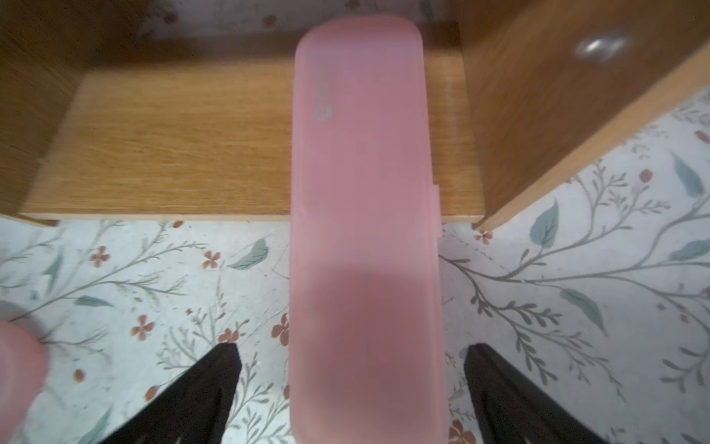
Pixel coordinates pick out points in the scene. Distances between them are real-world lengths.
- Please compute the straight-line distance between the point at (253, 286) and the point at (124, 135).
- Roughly 14.5 centimetres in a straight line.
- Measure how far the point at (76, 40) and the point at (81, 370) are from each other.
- roughly 23.2 centimetres
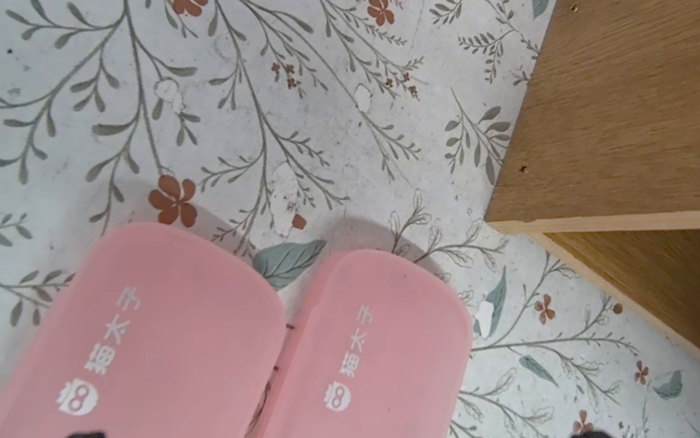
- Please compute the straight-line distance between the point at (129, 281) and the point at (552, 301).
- Roughly 20.5 centimetres in a straight line.
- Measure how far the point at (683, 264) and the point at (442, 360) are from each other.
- roughly 16.8 centimetres
